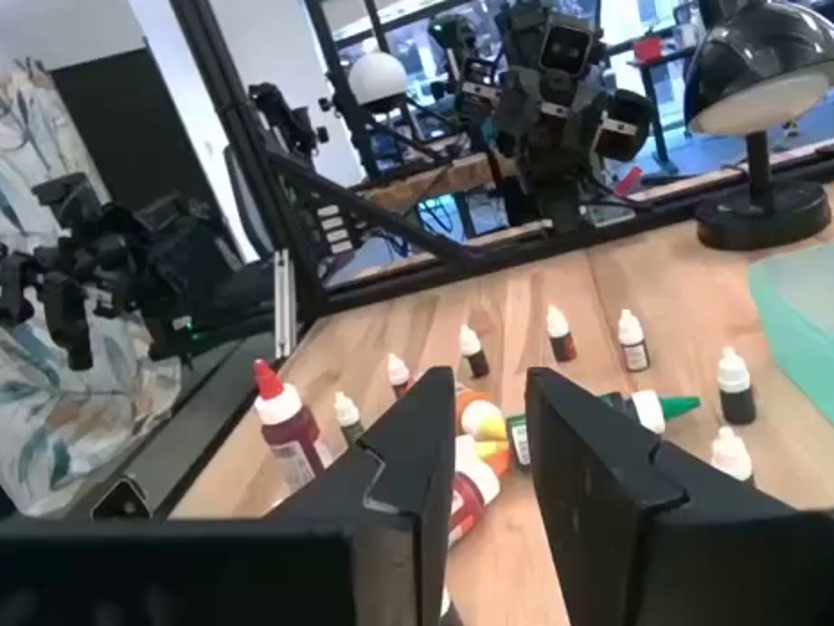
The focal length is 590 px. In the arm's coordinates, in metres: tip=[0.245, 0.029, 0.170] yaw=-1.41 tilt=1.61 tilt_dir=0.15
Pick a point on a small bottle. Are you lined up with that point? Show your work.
Small bottle: at (737, 394)
Spot straight below the gripper: below the picture
Offset right in the picture: about 0.115 m
Offset up in the picture: about 0.219 m
Picture right, in the arm's axes = (cos(yaw), sin(yaw)) = (cos(-1.41), sin(-1.41)) = (0.160, -0.987)
Picture up, in the arm's axes = (-sin(yaw), cos(yaw)) = (0.987, 0.160)
Move = offset right * picture right + offset up * picture up = 0.115 * (0.160, -0.987) + 0.219 * (0.987, 0.160) = (0.235, -0.078) m
Target = tip + move = (0.245, 0.029) + (0.235, -0.078) = (0.480, -0.049) m
Distance to move = sqrt(0.235^2 + (-0.078)^2) = 0.248 m
Lined up (within 0.02 m)? 0.248 >= 0.02, so no
